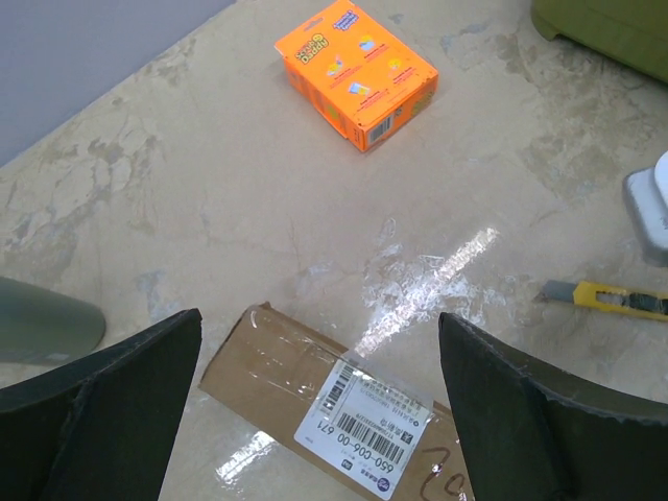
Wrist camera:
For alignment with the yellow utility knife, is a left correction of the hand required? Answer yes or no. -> no
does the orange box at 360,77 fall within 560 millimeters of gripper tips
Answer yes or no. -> yes
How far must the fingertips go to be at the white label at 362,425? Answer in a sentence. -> That's about 165 millimeters.
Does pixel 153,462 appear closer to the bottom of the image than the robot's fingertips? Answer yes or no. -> Yes.
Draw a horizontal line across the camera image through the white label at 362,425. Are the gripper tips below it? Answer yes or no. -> No.
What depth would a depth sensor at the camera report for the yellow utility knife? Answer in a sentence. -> I'd estimate 355 millimeters.
